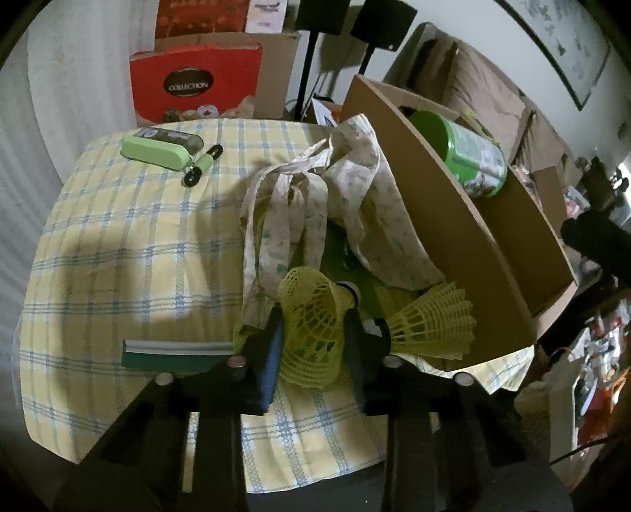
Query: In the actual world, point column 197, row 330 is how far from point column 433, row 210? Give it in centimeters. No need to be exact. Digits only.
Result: 21
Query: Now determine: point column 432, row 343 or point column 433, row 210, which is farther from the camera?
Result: point column 433, row 210
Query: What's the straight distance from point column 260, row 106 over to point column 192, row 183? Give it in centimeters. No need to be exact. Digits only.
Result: 50
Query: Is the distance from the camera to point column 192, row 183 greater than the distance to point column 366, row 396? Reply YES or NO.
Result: YES
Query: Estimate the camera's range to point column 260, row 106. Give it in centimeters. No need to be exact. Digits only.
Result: 57
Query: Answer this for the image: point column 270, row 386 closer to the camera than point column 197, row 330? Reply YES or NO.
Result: YES
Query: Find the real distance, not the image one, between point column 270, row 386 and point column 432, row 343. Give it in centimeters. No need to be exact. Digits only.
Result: 11
